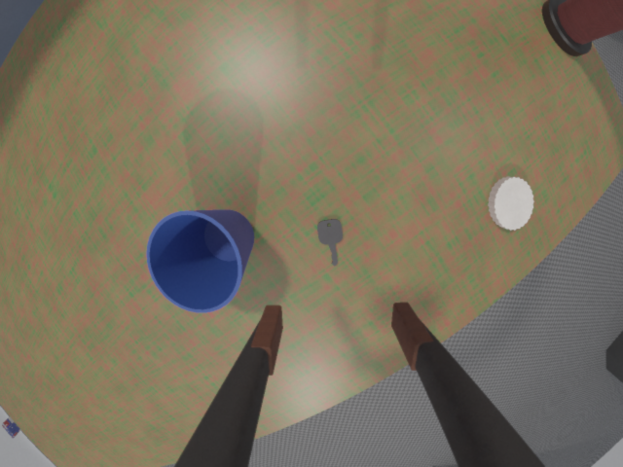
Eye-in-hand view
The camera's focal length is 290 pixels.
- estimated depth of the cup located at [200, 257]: 281 mm
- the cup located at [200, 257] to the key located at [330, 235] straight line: 135 mm
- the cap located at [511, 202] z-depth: 267 mm
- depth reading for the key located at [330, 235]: 293 mm
